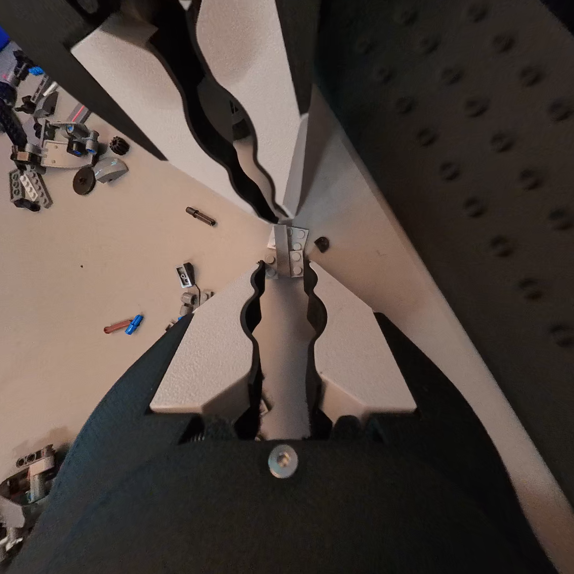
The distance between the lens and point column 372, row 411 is 62 millimetres.
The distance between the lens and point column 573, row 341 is 102 millimetres.
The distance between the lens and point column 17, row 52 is 247 millimetres.
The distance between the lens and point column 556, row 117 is 111 millimetres.
